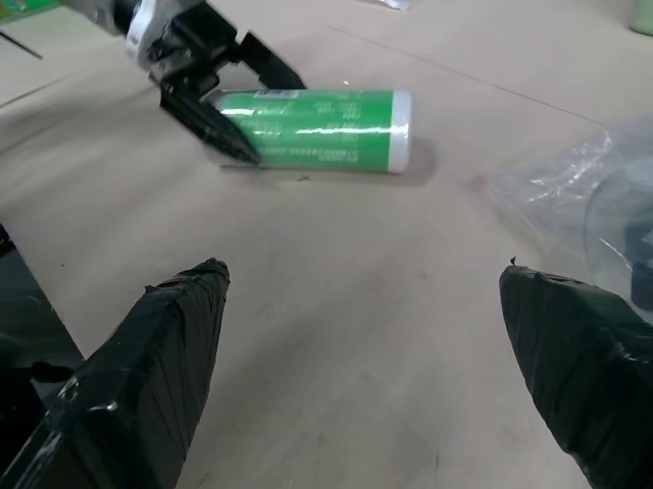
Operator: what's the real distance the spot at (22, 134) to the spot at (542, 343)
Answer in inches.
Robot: A straight line from the spot at (22, 134) to the spot at (542, 343) would be 17.2 inches long.
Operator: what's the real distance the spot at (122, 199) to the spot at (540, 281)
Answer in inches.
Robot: A straight line from the spot at (122, 199) to the spot at (540, 281) would be 11.1 inches long.
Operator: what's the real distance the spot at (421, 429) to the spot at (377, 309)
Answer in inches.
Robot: A straight line from the spot at (421, 429) to the spot at (377, 309) would be 2.4 inches long.
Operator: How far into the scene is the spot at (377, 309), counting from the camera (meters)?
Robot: The spot at (377, 309) lies at roughly 0.210 meters from the camera.
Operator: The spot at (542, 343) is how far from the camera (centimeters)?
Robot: From where the picture was taken, the spot at (542, 343) is about 8.2 centimeters away.
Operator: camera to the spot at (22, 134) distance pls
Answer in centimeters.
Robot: The spot at (22, 134) lies at roughly 35.9 centimeters from the camera.
